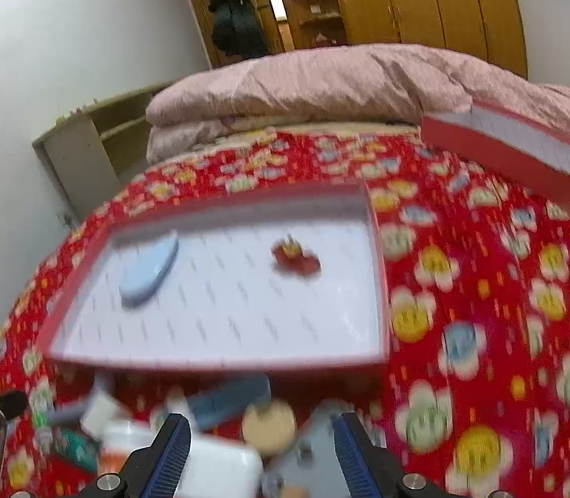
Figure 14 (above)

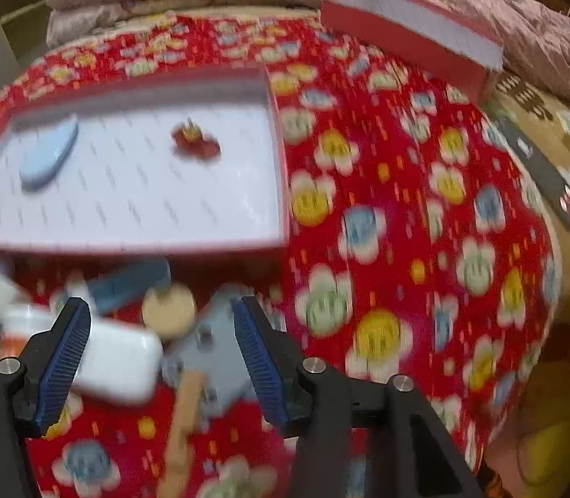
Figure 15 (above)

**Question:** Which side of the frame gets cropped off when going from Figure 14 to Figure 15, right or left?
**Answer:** left

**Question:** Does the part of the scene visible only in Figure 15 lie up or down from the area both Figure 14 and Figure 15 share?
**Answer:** down

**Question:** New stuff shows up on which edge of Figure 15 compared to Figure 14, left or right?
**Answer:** right

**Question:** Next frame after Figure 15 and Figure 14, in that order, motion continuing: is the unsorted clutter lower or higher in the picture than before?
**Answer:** lower

